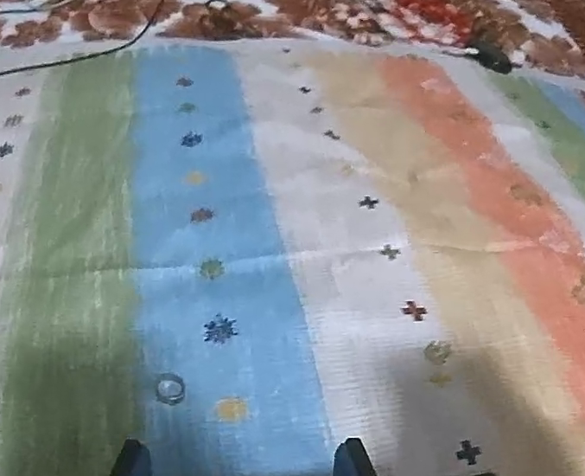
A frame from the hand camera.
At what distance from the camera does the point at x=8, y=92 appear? 54.4 centimeters.
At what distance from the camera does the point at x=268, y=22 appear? 74.7 centimeters.
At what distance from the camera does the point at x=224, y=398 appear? 31.2 centimeters.
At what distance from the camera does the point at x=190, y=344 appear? 33.7 centimeters.
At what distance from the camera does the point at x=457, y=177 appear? 52.1 centimeters.
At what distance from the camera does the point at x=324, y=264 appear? 40.2 centimeters.
